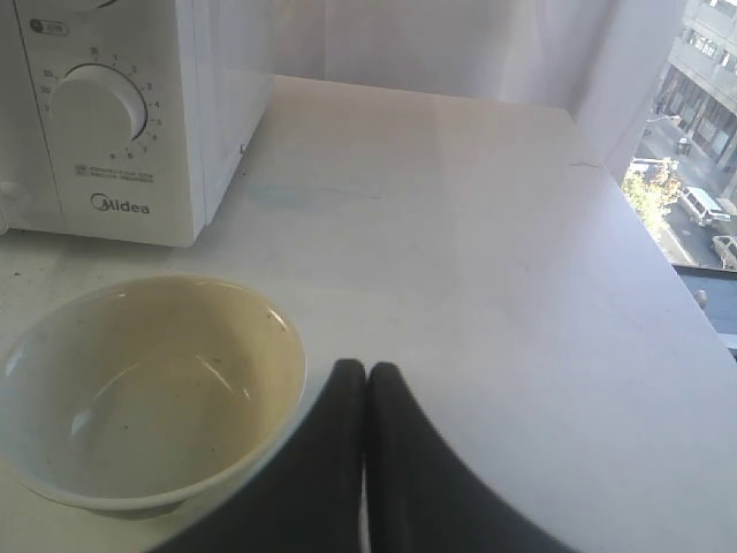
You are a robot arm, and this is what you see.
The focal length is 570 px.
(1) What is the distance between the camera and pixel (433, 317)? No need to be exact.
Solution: 0.37 meters
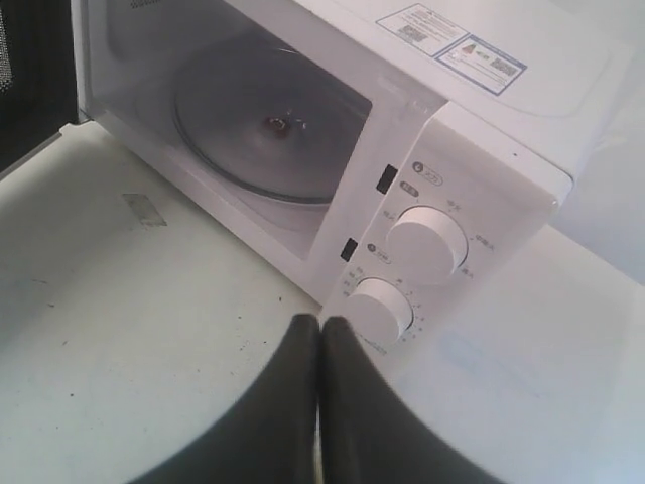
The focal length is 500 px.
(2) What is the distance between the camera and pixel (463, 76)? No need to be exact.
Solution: 0.31 meters
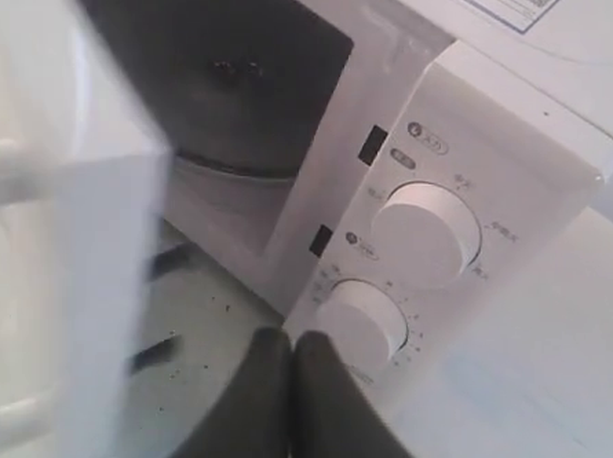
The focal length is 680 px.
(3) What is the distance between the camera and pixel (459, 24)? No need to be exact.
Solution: 0.29 meters
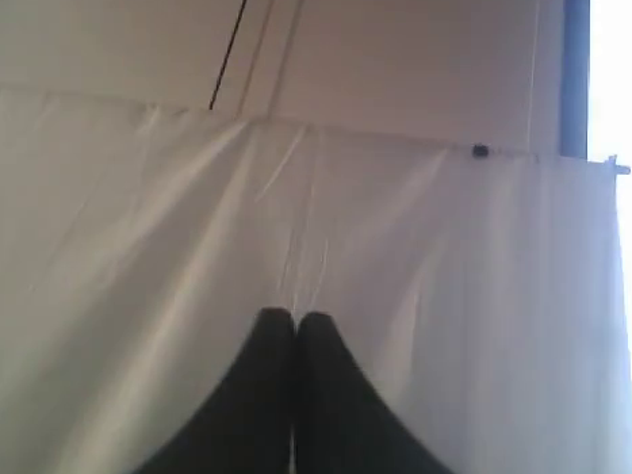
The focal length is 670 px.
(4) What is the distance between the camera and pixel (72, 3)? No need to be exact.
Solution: 0.35 meters
